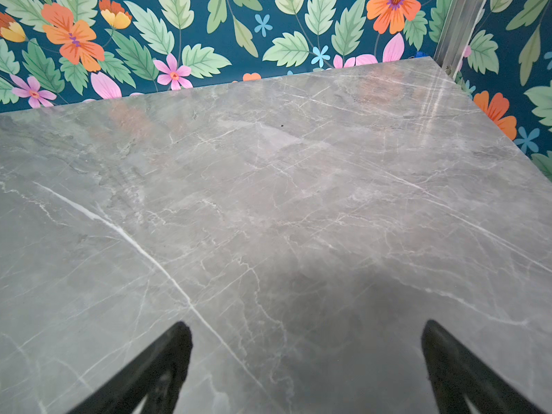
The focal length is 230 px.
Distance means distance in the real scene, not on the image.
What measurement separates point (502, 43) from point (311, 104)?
10.39 inches

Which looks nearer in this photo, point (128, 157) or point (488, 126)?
point (488, 126)

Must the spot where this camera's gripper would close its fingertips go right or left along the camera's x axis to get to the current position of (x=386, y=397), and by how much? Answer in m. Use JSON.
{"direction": "right", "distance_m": 0.053}

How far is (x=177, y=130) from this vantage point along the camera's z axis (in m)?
0.325

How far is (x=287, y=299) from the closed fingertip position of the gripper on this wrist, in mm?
77

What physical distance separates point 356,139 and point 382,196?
8.1 cm

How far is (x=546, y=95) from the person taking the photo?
0.228 m

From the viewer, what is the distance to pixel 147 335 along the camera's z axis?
0.177 meters

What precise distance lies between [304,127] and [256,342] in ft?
0.729

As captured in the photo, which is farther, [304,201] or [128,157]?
[128,157]

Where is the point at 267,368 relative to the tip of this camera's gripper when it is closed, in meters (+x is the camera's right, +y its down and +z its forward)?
(-0.015, 0.047, 0.055)

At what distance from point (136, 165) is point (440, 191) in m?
0.330

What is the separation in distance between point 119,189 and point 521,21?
50.5 cm

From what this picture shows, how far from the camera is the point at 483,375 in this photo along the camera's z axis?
61 mm

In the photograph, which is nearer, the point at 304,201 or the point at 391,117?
the point at 304,201

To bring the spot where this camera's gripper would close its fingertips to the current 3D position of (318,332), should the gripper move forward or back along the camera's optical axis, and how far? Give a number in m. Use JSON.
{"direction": "forward", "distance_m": 0.060}

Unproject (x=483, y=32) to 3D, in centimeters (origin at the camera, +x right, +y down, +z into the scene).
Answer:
(29.8, -23.6, 29.3)

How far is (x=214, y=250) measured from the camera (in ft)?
0.678

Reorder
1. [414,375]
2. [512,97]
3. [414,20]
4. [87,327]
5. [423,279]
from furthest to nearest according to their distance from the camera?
[414,20] → [512,97] → [87,327] → [423,279] → [414,375]

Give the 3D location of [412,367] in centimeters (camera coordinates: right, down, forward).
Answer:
(8.2, 9.0, 13.4)

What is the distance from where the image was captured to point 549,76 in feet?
0.728

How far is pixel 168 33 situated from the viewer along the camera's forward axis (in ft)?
1.156

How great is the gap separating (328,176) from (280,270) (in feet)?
0.337

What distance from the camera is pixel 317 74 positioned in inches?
14.28

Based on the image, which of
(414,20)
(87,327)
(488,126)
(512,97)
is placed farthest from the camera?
(414,20)

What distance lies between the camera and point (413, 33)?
12.91 inches

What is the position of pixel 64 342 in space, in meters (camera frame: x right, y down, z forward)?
(-0.147, 0.089, 0.186)
